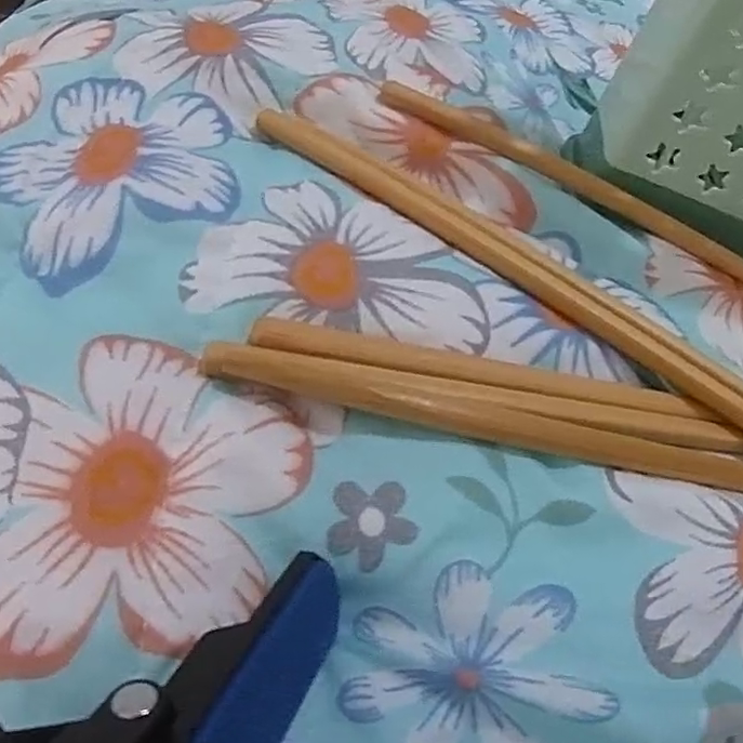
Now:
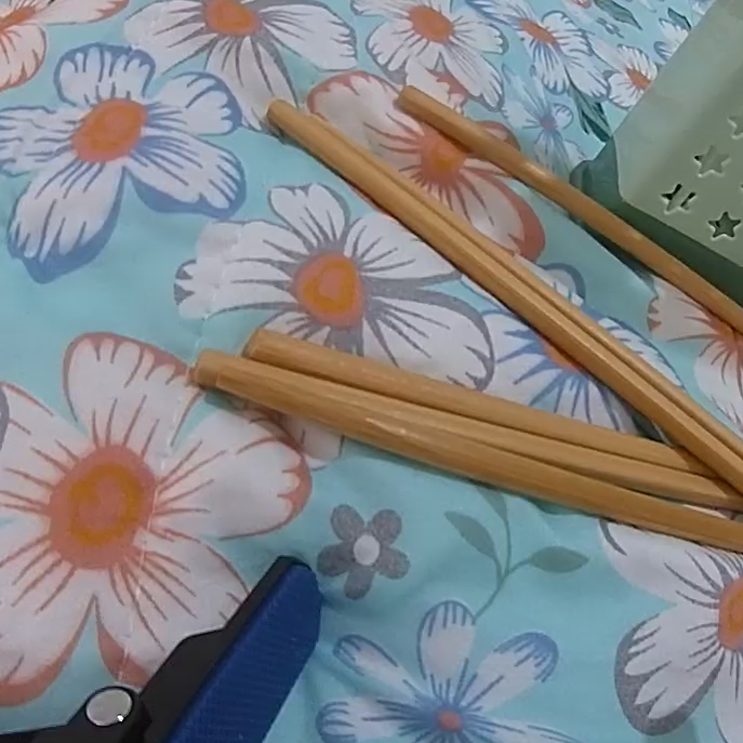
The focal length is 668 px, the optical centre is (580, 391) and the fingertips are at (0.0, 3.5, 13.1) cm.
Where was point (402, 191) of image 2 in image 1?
[390, 179]
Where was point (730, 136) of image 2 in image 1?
[705, 89]
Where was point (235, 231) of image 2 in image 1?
[233, 232]
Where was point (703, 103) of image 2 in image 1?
[674, 60]
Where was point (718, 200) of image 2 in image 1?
[703, 154]
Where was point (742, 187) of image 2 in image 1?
[725, 138]
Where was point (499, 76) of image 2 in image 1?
[479, 63]
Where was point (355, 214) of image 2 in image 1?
[346, 205]
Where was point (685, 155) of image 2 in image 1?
[663, 113]
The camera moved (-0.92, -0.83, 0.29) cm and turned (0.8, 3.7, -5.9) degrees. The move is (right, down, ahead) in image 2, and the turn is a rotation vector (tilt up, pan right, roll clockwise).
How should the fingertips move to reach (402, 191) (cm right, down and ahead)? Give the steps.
In image 1: (390, 179)
Lens distortion: significant, but it mostly cancels in the depth
Corrected for the turn = (390, 179) rotated by (-0.8, -3.7, 5.9) degrees = (366, 164)
Shift in x = 366 − 402 = -36 px
Pixels from centre = 366 − 580 = -214 px
Depth = (focal length × move right − pixels from centre × move ahead) / shift = (668 × (-0.92) − (-214) × 0.29) / (-36) = (-614.56 − (-62.06)) / (-36) = -552.5 / (-36) = 15.3 cm
Right of the camera ≈ -4.4 cm
Down from the camera ≈ -4.9 cm
Offset = (right, down, depth) − fingertips = (-4.4, -4.9, 15.3) − (0.0, 3.5, 13.1) = (-4.4, -8.4, 2.2) cm
Between the fingers? no
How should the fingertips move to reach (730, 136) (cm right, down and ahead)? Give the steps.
In image 1: (705, 89)
Lens distortion: too large to triangulate
Depth ≈ 17.3 cm
Right of the camera ≈ 4.2 cm
Down from the camera ≈ -7.1 cm
Offset = (right, down, depth) − fingertips = (4.2, -7.1, 17.3) − (0.0, 3.5, 13.1) = (4.2, -10.6, 4.2) cm
Between the fingers? no
